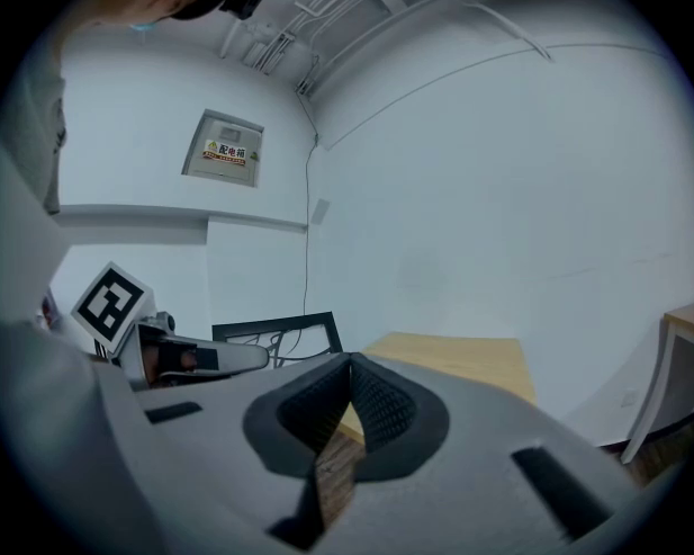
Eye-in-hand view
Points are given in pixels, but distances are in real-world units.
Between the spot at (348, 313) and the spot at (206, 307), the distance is 85.2 cm.
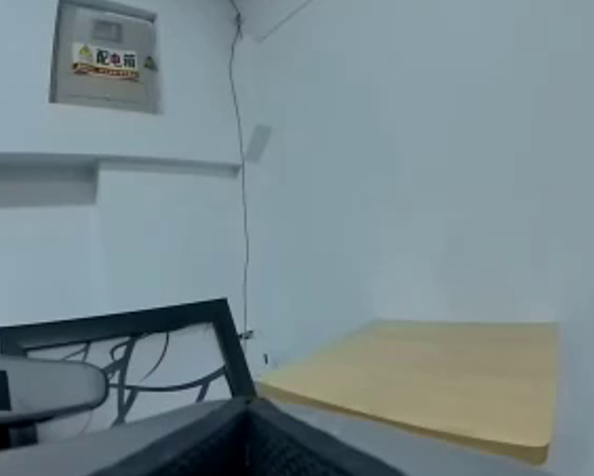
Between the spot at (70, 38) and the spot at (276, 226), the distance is 120.8 cm.
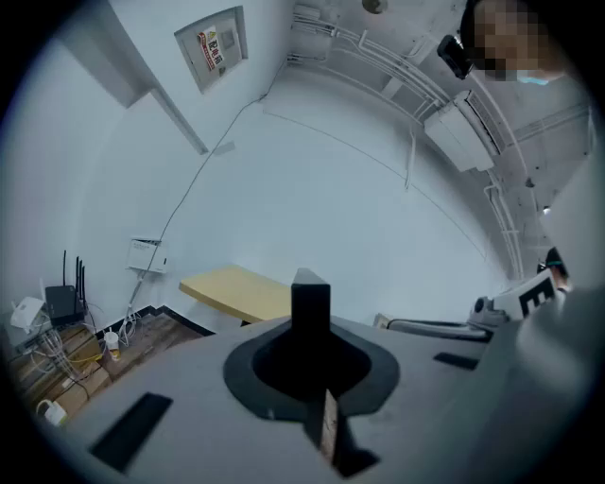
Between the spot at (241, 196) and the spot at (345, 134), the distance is 114.4 cm.
